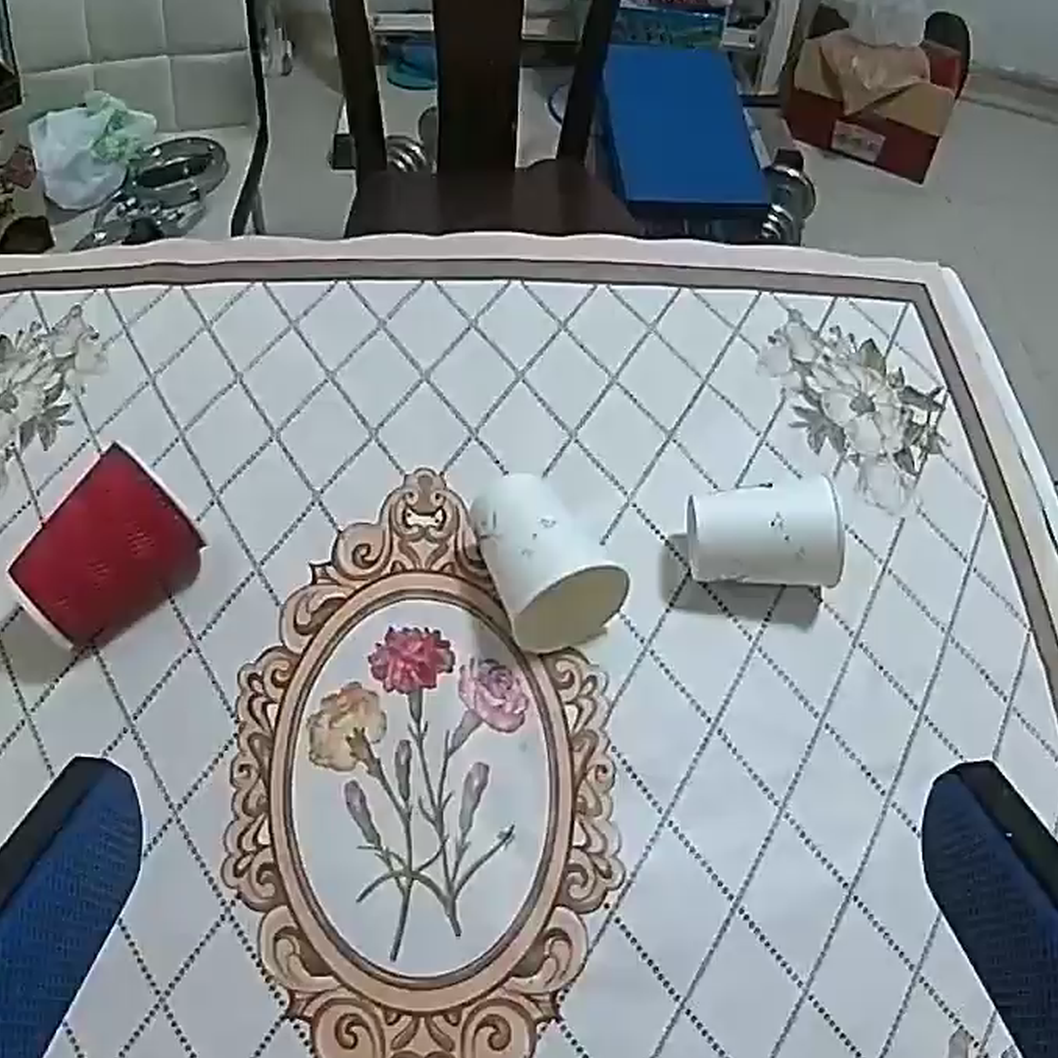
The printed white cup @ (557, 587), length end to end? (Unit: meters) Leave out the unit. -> 0.107
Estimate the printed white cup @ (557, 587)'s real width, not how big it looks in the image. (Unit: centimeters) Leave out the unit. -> 6.0
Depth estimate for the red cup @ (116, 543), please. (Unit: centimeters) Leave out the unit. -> 52.5
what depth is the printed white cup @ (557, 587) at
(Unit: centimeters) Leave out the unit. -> 52.7
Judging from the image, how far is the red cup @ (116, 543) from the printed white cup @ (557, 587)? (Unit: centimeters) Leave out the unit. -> 25.7
